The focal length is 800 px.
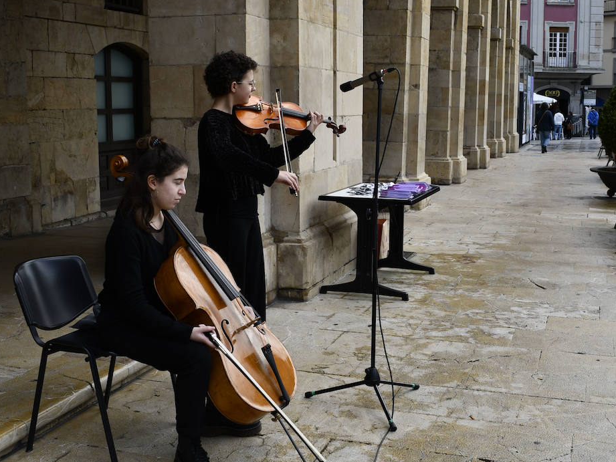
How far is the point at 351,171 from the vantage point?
25.9 feet

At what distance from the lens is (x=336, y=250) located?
7334 millimetres

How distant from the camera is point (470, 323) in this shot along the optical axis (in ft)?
19.4

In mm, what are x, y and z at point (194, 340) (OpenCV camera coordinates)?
(-471, 455, 3372)

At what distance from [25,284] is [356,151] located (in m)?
4.71

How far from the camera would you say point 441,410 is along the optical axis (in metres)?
4.27

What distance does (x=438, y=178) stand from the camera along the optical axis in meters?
15.2

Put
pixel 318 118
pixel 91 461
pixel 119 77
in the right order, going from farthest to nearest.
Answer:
pixel 119 77, pixel 318 118, pixel 91 461

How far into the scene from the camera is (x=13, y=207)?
9203 millimetres

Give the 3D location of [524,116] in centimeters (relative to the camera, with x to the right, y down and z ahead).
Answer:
(903, -479, 3281)

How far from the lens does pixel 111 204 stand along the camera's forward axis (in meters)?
11.3

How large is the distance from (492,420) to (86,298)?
2169 millimetres

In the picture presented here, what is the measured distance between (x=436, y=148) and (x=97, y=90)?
6720 mm

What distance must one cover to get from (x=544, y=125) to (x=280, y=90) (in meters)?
22.0

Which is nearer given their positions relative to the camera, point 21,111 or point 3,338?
point 3,338

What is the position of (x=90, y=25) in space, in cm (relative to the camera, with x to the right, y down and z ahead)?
(-278, -264, 1033)

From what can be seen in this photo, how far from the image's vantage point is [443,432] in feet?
13.1

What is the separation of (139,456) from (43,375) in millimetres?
580

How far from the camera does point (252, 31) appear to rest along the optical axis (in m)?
5.93

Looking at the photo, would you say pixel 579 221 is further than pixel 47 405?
Yes

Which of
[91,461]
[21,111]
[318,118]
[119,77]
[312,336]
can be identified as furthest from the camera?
[119,77]

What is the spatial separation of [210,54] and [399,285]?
2.68m

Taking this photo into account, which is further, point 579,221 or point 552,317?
point 579,221
